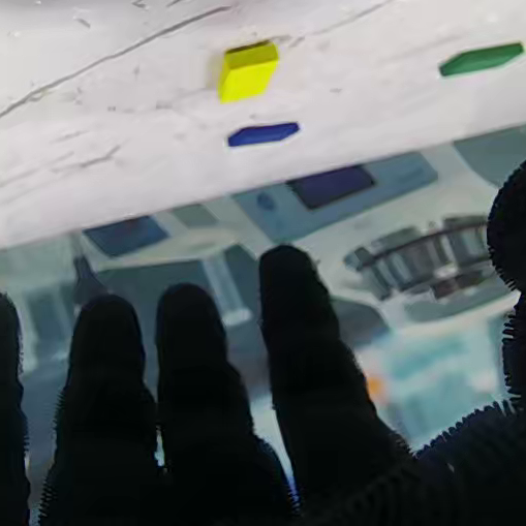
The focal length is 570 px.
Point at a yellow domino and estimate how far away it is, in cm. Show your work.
Pixel: (246, 69)
Edges: (218, 79), (277, 64)
Size in the image = sqrt((277 - 218)**2 + (79 - 64)**2) = 61 px
Physical size ~ 2.2 cm
Depth = focal length * physical size / size in the image = 570 * 2.2 / 61 = 20.6 cm
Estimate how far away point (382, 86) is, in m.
0.286
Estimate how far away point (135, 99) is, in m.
0.210
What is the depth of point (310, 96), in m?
0.271
